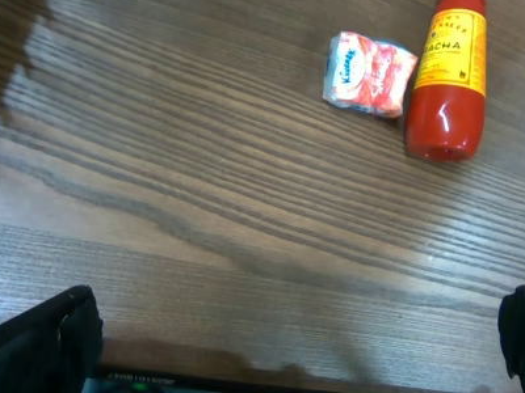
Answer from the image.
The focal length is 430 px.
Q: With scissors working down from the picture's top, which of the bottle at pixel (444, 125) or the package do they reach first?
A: the package
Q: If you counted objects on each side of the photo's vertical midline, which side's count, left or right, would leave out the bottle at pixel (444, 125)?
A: left
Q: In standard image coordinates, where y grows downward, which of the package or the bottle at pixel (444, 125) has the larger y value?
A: the bottle
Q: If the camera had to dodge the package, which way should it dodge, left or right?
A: left
